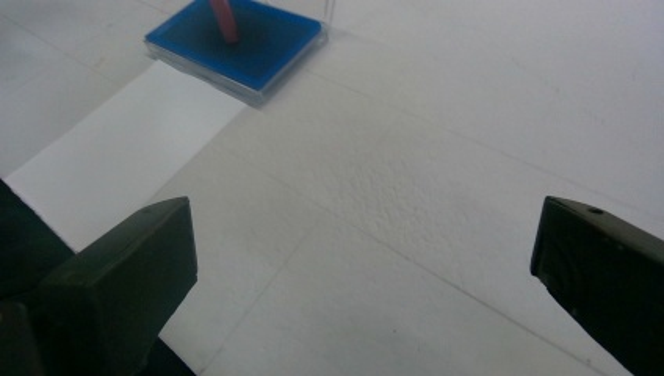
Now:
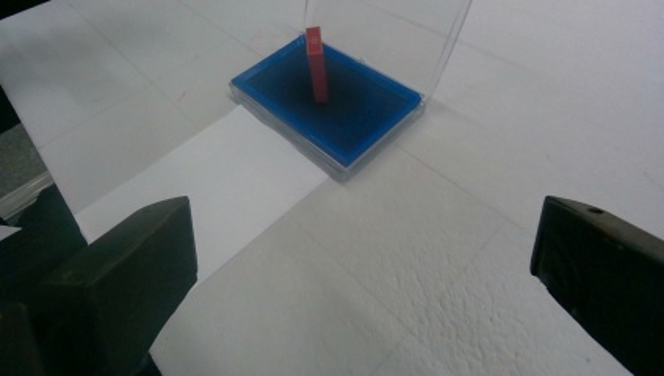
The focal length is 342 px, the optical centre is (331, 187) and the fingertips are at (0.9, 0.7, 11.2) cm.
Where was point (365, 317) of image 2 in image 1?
[288, 206]
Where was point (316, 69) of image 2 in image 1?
[224, 15]
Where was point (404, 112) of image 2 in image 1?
[308, 38]
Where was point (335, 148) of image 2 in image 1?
[247, 76]
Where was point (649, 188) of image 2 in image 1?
[517, 71]
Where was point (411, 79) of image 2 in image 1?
[311, 11]
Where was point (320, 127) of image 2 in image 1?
[232, 62]
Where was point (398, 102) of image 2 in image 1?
[302, 32]
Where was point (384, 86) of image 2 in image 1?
[288, 22]
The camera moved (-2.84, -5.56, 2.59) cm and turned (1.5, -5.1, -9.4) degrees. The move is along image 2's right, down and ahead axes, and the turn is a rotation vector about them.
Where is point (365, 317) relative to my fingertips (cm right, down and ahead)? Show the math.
Same point in image 1: (288, 206)
Lens distortion: small
With the camera's turn undone = (288, 206) rotated by (-1.5, 5.1, 9.4) degrees = (315, 210)
Shift in y = 210 - 317 = -107 px
Pixels from centre = 210 - 187 = 23 px
Depth = (focal length * move down - pixels from centre * move ahead) / shift = (342 * (-5.56) - 23 * 2.59) / (-107) = (-1901.52 - 59.57) / (-107) = -1961.09 / (-107) = 18.3 cm
Right of the camera = (x - centre x) * depth / focal length = (365 - 331) * 18.3 / 342 = 1.8 cm
Down from the camera = (y - centre y) * depth / focal length = (317 - 187) * 18.3 / 342 = 7.0 cm
Offset = (right, down, depth) - fingertips = (1.8, 7.0, 18.3) - (0.9, 0.7, 11.2) = (0.9, 6.3, 7.1) cm
Between the fingers? no
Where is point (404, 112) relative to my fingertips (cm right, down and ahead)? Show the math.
Same point in image 1: (308, 38)
Lens distortion: small
With the camera's turn undone = (308, 38) rotated by (-1.5, 5.1, 9.4) degrees = (362, 49)
Shift in y = 49 - 112 = -63 px
Pixels from centre = 49 - 187 = -138 px
Depth = (focal length * move down - pixels from centre * move ahead) / shift = (342 * (-5.56) - (-138) * 2.59) / (-63) = (-1901.52 - (-357.42)) / (-63) = -1544.1 / (-63) = 24.5 cm
Right of the camera = (x - centre x) * depth / focal length = (404 - 331) * 24.5 / 342 = 5.2 cm
Down from the camera = (y - centre y) * depth / focal length = (112 - 187) * 24.5 / 342 = -5.4 cm
Offset = (right, down, depth) - fingertips = (5.2, -5.4, 24.5) - (0.9, 0.7, 11.2) = (4.3, -6.1, 13.3) cm
Between the fingers? no
